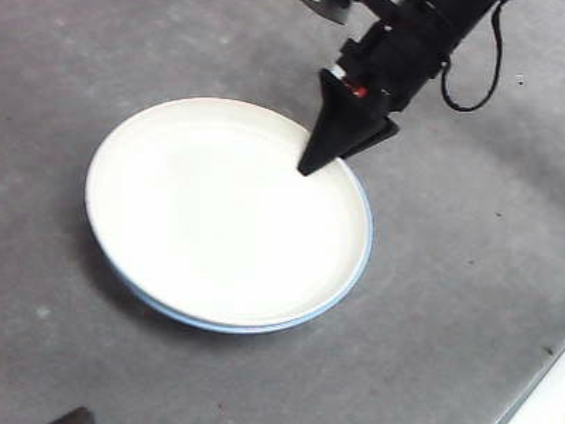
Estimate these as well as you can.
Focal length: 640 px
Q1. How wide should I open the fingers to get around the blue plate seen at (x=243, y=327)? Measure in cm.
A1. Just about 21.9cm.

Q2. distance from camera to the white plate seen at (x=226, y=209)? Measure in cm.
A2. 51.5cm from the camera.

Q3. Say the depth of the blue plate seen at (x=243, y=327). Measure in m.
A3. The camera is 0.446m from the blue plate seen at (x=243, y=327).

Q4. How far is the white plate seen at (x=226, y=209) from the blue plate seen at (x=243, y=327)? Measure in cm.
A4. Approximately 11.4cm.

